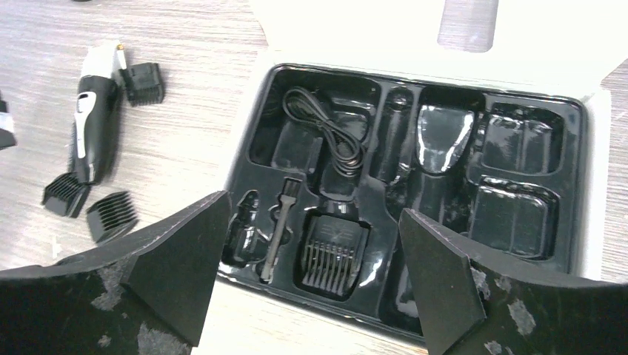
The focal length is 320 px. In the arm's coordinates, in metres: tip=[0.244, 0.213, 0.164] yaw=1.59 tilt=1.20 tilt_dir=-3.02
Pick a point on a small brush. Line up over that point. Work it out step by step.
Small brush: pixel (293, 184)
Going straight down, the gripper lands at: (343, 240)
Offset right in the picture: about -0.039 m
Offset up in the picture: about 0.045 m
Picture right, in the arm's axes = (cos(yaw), sin(yaw)) = (cos(1.59), sin(1.59)) = (-0.019, 1.000)
Picture up, in the arm's axes = (-sin(yaw), cos(yaw)) = (-1.000, -0.019)
Move = offset right * picture right + offset up * picture up = -0.039 * (-0.019, 1.000) + 0.045 * (-1.000, -0.019) = (-0.044, -0.040) m
Goal = tip + move = (0.244, 0.213) + (-0.044, -0.040) = (0.200, 0.173) m
Distance to move = sqrt((-0.044)^2 + (-0.040)^2) = 0.059 m
Lined up already (within 0.02 m)? 0.059 >= 0.02, so no
